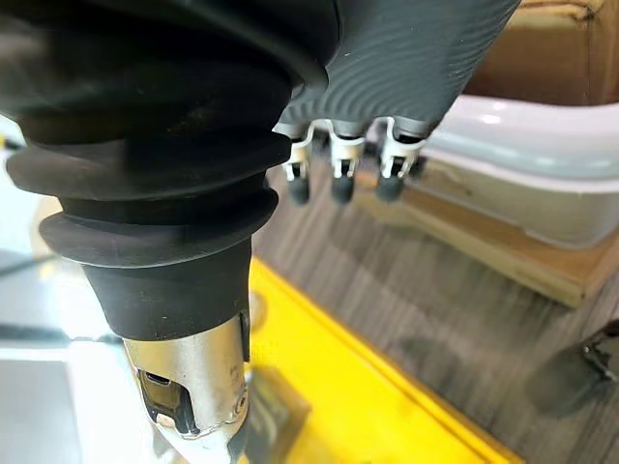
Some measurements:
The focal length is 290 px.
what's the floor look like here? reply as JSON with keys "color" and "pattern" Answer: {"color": "grey", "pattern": "wood grain"}
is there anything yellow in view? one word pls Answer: Yes
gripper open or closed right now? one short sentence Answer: The gripper is open, with its thumb and fingers spread apart.
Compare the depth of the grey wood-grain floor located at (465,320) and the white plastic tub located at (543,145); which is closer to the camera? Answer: the white plastic tub
